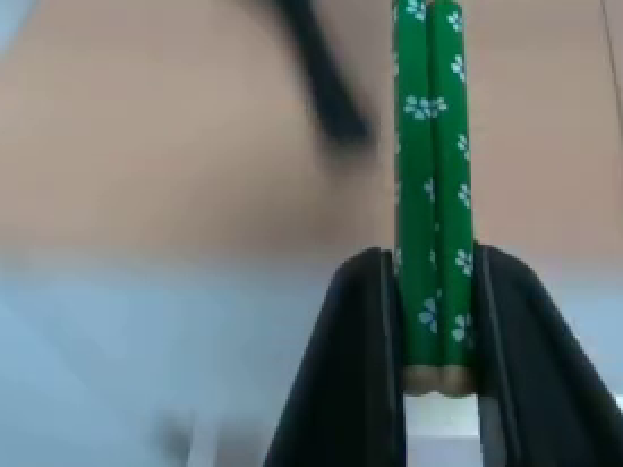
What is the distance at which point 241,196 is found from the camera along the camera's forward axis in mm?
299

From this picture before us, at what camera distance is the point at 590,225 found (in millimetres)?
275

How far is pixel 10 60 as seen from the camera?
1.150 feet

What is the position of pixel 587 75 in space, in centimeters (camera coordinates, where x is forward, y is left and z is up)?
(31.9, -12.1, 6.9)

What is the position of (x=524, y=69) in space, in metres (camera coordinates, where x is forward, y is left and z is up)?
(0.326, -0.094, 0.073)

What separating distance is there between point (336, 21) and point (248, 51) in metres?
0.04

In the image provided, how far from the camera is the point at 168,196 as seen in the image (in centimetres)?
30.2

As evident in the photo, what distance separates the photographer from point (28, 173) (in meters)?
0.32

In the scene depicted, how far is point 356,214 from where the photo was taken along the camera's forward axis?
28.8 centimetres

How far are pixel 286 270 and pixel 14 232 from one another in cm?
10.8

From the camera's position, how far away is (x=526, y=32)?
0.34m

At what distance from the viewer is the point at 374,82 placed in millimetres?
330

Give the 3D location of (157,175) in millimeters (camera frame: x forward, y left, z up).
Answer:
(309, 62, 23)

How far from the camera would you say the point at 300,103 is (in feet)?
1.07

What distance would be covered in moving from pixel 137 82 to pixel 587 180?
0.20 meters

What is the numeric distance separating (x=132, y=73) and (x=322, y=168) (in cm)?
10.4

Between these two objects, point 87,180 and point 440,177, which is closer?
point 440,177

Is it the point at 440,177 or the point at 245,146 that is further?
the point at 245,146

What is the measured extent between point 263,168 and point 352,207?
42mm

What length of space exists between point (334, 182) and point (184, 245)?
0.06 m
